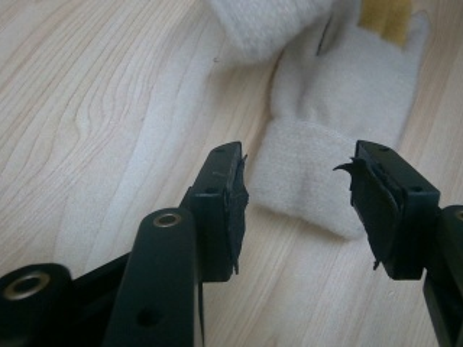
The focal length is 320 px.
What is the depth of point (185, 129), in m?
0.19
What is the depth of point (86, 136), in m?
0.18
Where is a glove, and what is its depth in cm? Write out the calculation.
Location: (345, 80)
Edges: (272, 89), (401, 132)
Span in pixels = √((401 − 272)² + (132 − 89)²) = 136 px
Actual span ≈ 8.6 cm
Distance = focal length × actual span ÷ span in pixels = 320 × 8.6 ÷ 136 = 20.2 cm
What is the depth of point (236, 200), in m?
0.09
